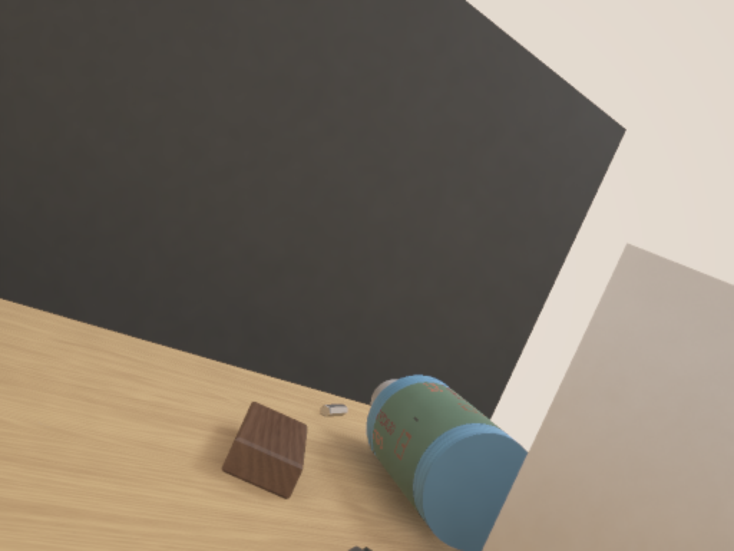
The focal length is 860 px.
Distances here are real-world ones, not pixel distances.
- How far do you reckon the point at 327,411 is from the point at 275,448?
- 20 centimeters
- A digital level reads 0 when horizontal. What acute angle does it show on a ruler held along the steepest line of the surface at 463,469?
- 90°
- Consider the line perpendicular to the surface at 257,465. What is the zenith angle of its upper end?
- 90°
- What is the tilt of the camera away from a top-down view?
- 88°
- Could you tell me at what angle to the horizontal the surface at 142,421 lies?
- 0°
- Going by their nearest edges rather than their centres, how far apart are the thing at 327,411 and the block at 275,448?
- 12 centimeters
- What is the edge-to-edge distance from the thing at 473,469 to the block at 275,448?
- 5 centimeters
